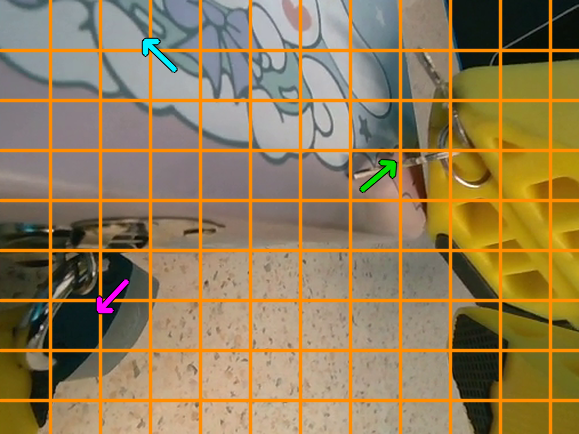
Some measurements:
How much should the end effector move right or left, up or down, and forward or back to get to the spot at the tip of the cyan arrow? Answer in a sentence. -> In the end effector's own frame, reaching the spot at the tip of the cyan arrow takes a move of 1.2 cm to the left, 6.3 cm up and 1.7 cm back.
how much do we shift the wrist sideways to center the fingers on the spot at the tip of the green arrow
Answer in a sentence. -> The lateral shift required before the jaws line up with the spot at the tip of the green arrow is 3.0 cm to the right.
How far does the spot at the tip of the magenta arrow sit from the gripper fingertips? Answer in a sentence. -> The gap from the gripper tips to the spot at the tip of the magenta arrow is around 3.2 cm.
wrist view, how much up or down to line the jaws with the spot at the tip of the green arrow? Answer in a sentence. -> Looking through the wrist camera, the vertical separation between the gripper's forward line and the spot at the tip of the green arrow is 3.0 cm up.
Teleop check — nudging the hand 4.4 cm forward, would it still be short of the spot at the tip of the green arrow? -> No.
